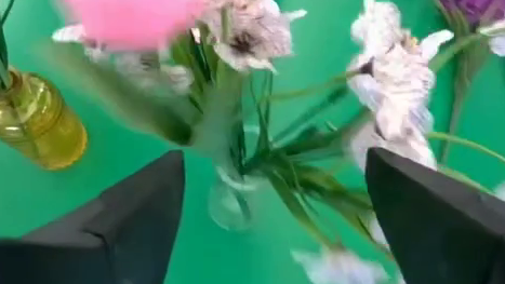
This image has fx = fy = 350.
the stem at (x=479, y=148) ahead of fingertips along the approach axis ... 284 millimetres.
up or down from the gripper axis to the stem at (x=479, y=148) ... Down.
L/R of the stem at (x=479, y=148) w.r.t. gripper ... Right.
